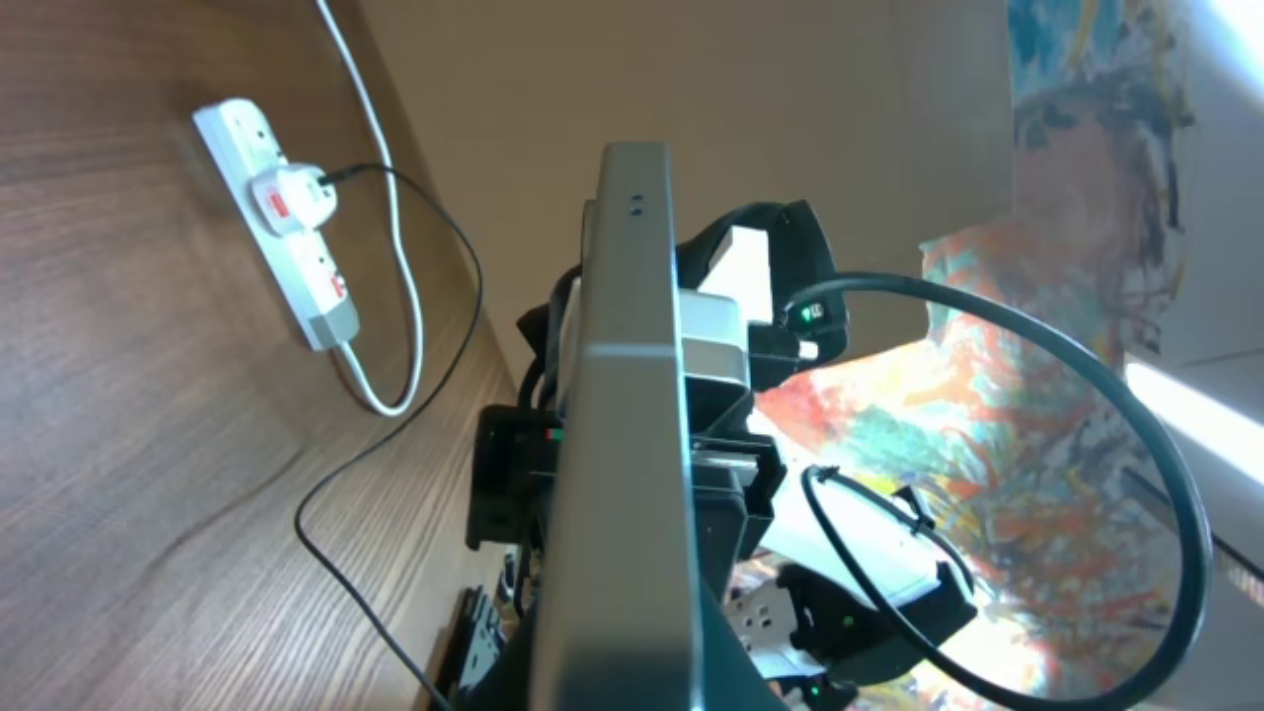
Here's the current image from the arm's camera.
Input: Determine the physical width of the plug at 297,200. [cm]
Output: approximately 5.0cm
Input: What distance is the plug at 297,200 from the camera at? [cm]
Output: approximately 47.8cm
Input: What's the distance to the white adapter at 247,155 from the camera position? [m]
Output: approximately 0.480m
